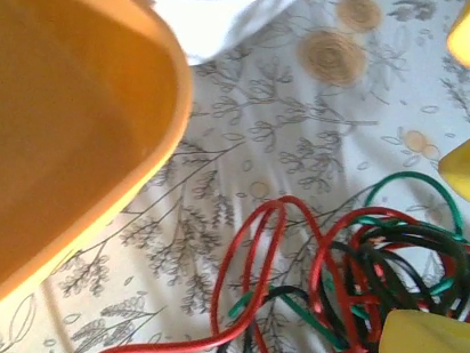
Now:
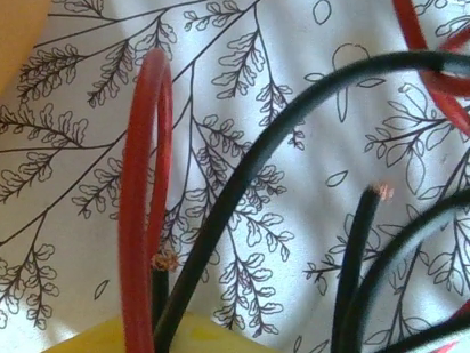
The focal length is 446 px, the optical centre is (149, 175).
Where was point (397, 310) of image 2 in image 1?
[271, 309]
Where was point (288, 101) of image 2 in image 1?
[227, 204]
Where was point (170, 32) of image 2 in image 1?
[175, 165]
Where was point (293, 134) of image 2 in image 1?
[228, 219]
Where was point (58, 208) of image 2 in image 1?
[112, 239]
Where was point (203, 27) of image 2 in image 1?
[191, 165]
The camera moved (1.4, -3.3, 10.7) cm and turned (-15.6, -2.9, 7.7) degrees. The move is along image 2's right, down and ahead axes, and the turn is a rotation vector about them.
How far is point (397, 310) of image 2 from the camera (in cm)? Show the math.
Same point in image 1: (271, 309)
Lens distortion: small
With the camera's turn undone = (271, 309) rotated by (15.6, 2.9, -7.7) degrees = (299, 167)
Disparity in y = 167 - 310 = -143 px
Pixels from centre = 167 - 175 = -8 px
Depth = (focal length * move down - pixels from centre * move ahead) / disparity = (446 * (-3.3) - (-8) * 10.7) / (-143) = (-1471.8 - (-85.6)) / (-143) = -1386.2 / (-143) = 9.7 cm
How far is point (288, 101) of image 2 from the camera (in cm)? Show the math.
Same point in image 1: (227, 204)
Lens distortion: small
With the camera's turn undone = (227, 204) rotated by (15.6, 2.9, -7.7) degrees = (248, 68)
Disparity in x = 248 - 288 = -40 px
Pixels from centre = 248 - 149 = 99 px
Depth = (focal length * move right - pixels from centre * move ahead) / disparity = (446 * 1.4 - 99 * 10.7) / (-40) = (624.4 - 1059.3) / (-40) = -434.9 / (-40) = 10.9 cm
